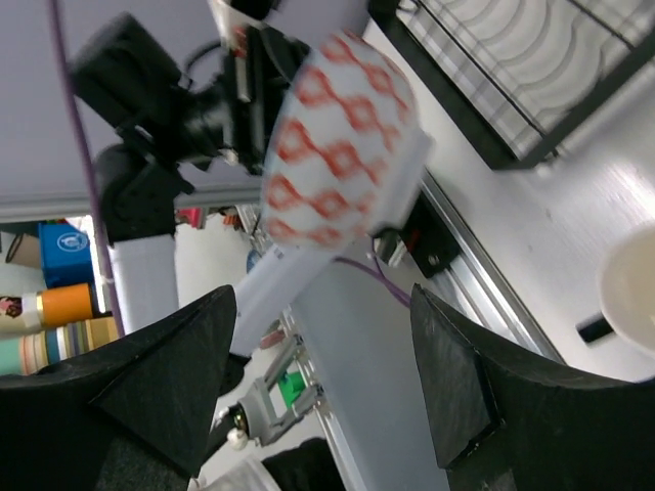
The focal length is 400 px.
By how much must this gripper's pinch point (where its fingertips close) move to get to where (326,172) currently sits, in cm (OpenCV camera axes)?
(0.2, -4.7, 1.2)

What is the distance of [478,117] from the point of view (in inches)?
16.65

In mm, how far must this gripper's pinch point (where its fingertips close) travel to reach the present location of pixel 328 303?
646

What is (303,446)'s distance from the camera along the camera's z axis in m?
1.179

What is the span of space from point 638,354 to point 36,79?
0.722 meters

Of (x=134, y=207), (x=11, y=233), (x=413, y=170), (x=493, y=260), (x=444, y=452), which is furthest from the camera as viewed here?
(x=11, y=233)

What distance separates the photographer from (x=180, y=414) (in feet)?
0.318

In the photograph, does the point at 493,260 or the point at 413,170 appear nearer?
the point at 413,170

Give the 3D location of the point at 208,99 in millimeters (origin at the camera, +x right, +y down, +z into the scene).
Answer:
(-95, -108, 298)

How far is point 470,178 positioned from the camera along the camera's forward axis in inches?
18.77

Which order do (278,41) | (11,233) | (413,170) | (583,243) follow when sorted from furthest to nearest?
1. (11,233)
2. (583,243)
3. (278,41)
4. (413,170)

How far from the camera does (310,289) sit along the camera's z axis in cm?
84.5

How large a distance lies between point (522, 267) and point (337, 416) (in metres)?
0.539

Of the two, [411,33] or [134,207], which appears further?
[411,33]

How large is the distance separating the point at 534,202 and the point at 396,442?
0.452 meters

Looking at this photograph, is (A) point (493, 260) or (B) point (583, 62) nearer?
(B) point (583, 62)

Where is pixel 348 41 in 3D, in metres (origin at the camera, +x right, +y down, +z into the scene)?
(0.006, -0.086, 0.169)

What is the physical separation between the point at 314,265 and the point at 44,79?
41.3 centimetres

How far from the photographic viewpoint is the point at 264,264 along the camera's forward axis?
477 mm

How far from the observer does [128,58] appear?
0.279 meters

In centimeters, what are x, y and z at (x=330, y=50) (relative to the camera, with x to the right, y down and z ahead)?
(-0.2, -7.9, 16.3)

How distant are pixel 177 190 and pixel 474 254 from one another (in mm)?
336

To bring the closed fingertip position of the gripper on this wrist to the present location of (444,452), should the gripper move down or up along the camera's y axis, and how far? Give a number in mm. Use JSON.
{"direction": "down", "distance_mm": 34}

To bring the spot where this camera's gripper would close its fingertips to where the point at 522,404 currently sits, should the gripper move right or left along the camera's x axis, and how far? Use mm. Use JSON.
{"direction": "right", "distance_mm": 32}

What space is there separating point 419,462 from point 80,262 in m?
2.524

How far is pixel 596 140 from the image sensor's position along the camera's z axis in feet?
1.165

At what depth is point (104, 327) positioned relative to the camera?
2.324m
